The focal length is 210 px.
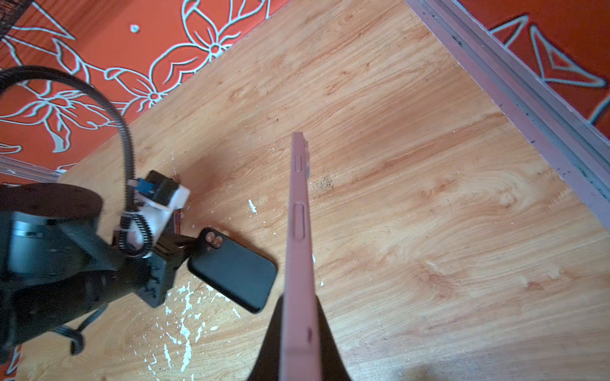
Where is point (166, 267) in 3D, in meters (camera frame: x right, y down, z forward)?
(-0.159, 0.094, 0.258)

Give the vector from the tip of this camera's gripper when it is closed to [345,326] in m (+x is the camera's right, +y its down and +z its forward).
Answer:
(0.061, 0.116, 0.173)

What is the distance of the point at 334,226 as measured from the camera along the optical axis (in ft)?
1.01

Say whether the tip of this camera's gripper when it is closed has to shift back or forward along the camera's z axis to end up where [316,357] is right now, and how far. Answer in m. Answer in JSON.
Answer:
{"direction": "back", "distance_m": 0.040}

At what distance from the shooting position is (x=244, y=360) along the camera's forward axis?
30.6 centimetres

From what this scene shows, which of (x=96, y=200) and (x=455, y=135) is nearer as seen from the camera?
(x=96, y=200)

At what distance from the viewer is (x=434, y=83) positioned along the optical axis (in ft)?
1.01

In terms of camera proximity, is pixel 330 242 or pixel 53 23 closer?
pixel 330 242

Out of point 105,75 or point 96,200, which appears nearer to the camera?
point 96,200

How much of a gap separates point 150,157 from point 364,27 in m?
0.57

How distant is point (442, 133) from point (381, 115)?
8.5cm

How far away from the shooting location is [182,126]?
1.749 feet

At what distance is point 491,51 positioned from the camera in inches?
12.45

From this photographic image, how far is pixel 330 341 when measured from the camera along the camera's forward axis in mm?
68

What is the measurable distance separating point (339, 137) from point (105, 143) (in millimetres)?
751

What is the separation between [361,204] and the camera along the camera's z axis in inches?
11.91

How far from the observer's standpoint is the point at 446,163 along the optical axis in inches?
10.81

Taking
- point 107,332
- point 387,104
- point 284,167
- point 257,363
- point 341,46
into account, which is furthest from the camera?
point 107,332

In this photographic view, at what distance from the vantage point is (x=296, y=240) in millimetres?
73

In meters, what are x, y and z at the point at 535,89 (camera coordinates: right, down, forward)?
(0.313, -0.117, 0.281)

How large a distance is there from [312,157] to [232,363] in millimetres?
315

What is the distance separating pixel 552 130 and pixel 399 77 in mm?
189

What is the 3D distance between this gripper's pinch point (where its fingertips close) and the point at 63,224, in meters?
0.20

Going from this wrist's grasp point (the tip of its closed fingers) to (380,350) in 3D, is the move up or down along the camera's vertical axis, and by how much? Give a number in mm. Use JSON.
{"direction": "down", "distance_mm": 129}

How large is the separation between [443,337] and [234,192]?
35.5 cm

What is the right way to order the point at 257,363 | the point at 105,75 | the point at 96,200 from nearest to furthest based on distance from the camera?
the point at 257,363 → the point at 96,200 → the point at 105,75

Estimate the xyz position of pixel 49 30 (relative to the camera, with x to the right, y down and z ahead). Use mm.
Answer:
(-532, -309, 456)
